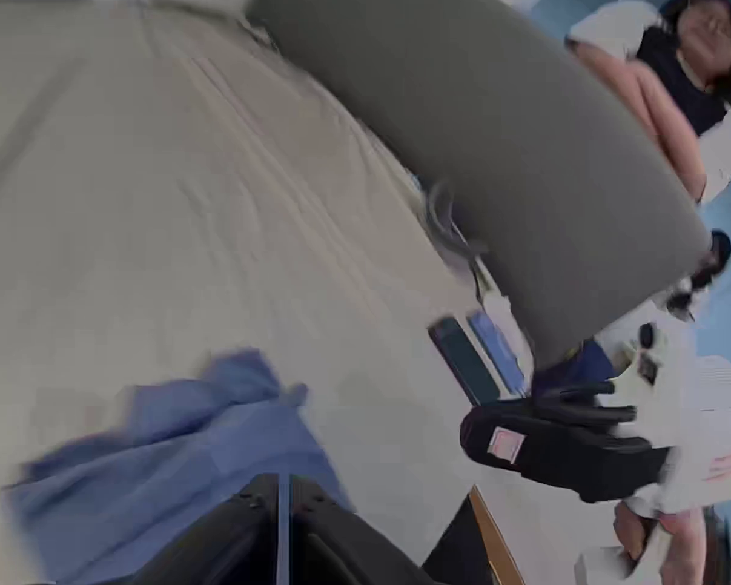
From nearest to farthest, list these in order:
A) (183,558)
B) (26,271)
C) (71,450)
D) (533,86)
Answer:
(183,558) < (71,450) < (26,271) < (533,86)

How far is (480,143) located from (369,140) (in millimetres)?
267

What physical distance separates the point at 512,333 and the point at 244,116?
658 mm

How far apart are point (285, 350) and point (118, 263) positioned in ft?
0.59

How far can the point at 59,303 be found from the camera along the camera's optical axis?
19.8cm

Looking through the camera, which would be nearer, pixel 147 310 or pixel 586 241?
pixel 147 310

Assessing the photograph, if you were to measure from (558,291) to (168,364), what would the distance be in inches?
29.32

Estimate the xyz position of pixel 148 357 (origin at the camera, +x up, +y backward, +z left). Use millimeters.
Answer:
(-49, -230, 169)

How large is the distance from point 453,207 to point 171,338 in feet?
2.29

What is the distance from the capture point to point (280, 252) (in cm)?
39.5

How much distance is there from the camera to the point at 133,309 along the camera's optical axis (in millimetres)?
242

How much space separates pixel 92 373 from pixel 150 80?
52.7 centimetres

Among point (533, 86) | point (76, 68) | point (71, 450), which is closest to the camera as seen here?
point (71, 450)

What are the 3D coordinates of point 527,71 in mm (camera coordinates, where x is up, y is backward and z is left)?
(472, -608, -370)

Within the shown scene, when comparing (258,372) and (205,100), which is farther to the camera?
(205,100)

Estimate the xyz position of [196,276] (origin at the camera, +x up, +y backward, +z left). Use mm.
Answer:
(18, -302, 160)

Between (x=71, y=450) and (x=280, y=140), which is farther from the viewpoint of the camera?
(x=280, y=140)

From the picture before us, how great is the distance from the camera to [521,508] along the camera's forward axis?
1.392ft

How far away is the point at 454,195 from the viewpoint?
77.6cm

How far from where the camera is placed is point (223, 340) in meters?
0.28

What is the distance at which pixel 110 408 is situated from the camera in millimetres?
189

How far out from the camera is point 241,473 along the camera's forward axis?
0.719 feet

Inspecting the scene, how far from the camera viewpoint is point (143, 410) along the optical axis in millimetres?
204
